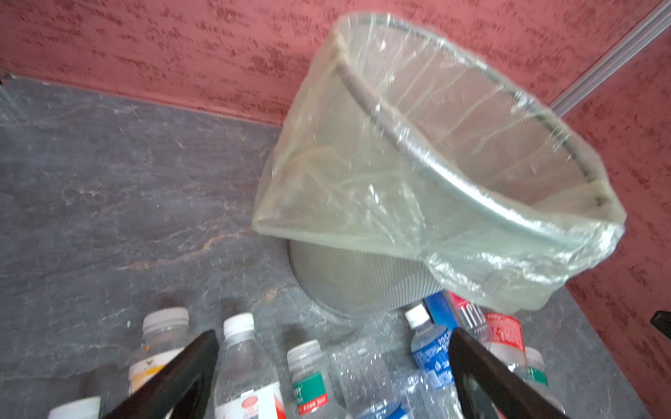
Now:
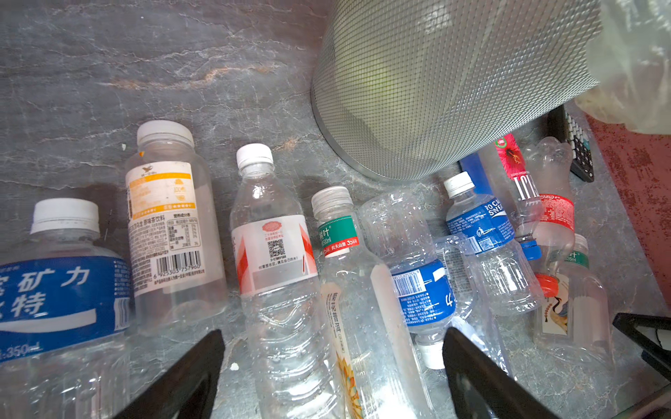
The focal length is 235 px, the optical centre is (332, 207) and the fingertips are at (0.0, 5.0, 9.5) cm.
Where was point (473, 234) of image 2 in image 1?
[433, 368]
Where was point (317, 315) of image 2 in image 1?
out of view
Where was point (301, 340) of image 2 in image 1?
out of view
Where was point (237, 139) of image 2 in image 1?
[225, 299]
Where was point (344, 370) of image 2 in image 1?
out of view
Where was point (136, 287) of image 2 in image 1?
out of view
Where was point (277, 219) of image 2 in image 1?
[254, 393]
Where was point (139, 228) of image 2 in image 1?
out of view
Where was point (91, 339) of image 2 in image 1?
out of view
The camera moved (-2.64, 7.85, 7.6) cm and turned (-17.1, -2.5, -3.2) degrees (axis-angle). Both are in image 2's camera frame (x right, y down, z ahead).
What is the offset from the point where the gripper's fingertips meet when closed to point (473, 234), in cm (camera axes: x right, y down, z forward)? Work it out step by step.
Match in image 1: (433, 368)
Lens distortion: small, but non-square pixels can throw off triangulation
Depth ≈ 27.7 cm
Right of the camera ≈ 16.6 cm
Down from the camera ≈ 2.9 cm
Offset = (right, down, depth) - fingertips = (16.6, 2.9, 27.7) - (0.0, 5.0, 9.5) = (16.6, -2.1, 18.2) cm
Is that point where the fingertips would close? no
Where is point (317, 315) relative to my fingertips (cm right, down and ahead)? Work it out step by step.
Match in image 1: out of view, so can't triangulate
Depth ≈ 18.1 cm
Right of the camera ≈ -1.2 cm
Down from the camera ≈ 7.7 cm
Offset = (right, down, depth) - fingertips = (-1.2, 7.7, 18.1) - (0.0, 5.0, 9.5) = (-1.2, 2.7, 8.6) cm
Is that point where the fingertips would close? no
